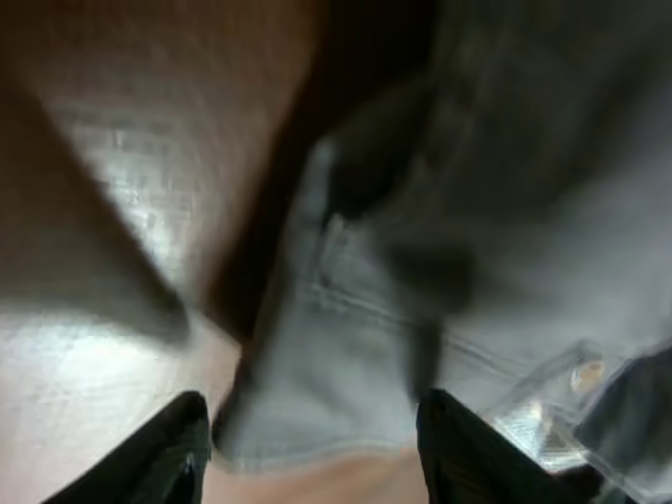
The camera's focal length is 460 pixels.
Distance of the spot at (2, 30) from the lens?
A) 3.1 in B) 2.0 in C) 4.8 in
B)
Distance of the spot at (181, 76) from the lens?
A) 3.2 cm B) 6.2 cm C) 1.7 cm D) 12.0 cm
B)
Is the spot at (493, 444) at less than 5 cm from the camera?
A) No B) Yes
A)
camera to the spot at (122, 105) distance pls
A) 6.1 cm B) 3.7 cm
A)
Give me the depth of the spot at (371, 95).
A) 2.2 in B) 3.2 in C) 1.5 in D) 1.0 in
B)
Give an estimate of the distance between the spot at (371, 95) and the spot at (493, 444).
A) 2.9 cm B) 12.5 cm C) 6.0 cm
C)
